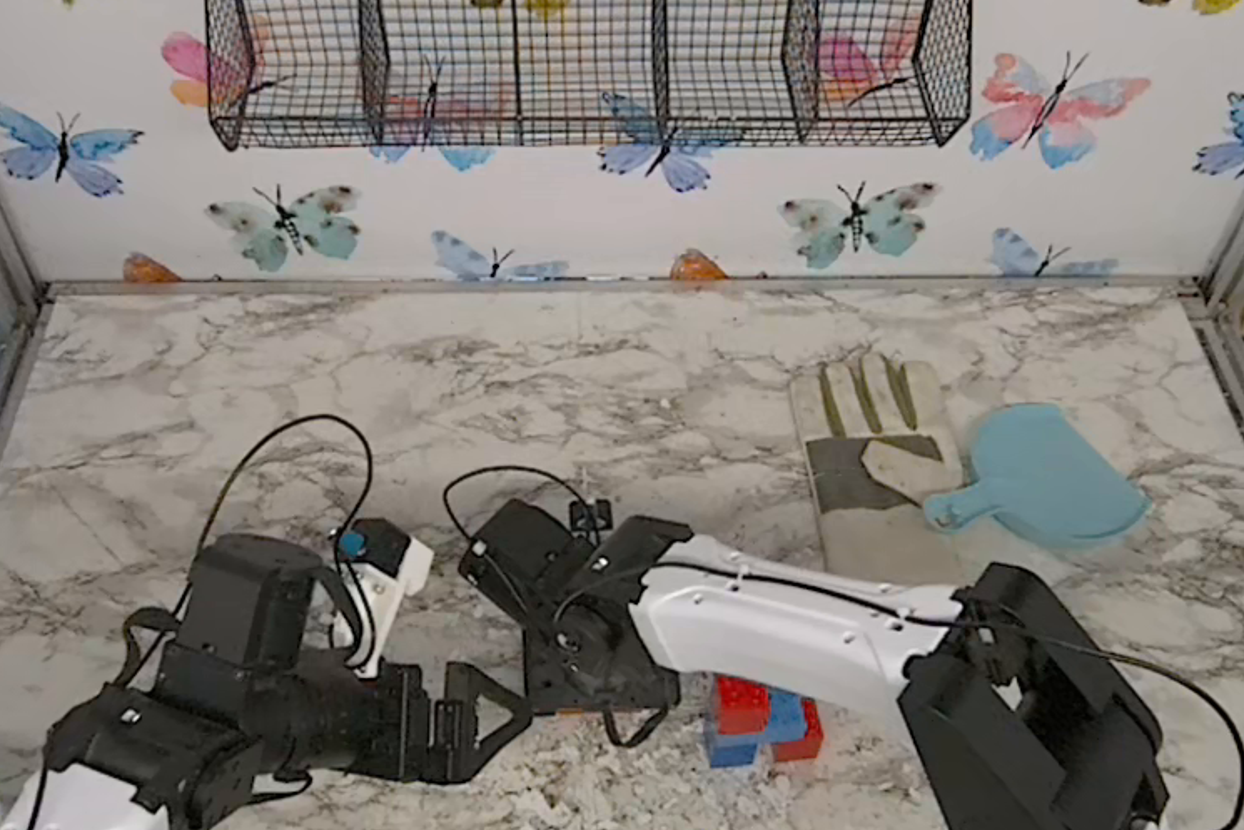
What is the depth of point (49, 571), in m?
1.032
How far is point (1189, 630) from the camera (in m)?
0.998
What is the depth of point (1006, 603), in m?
0.561
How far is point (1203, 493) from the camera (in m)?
1.081
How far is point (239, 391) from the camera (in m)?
1.157
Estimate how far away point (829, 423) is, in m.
1.116
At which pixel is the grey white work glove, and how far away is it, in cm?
(899, 413), 112.3 cm
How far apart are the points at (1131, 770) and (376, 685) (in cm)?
39.2
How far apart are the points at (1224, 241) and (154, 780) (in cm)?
110.4
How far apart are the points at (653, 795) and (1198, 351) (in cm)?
70.1
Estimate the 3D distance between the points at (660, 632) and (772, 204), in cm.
64.0
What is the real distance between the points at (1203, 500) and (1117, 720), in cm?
59.3
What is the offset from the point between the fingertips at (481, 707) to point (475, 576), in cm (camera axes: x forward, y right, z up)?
-1.2, -0.3, 8.4
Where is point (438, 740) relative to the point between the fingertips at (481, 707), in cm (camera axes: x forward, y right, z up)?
-9.4, -1.8, 0.4
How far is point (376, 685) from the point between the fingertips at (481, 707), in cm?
10.4
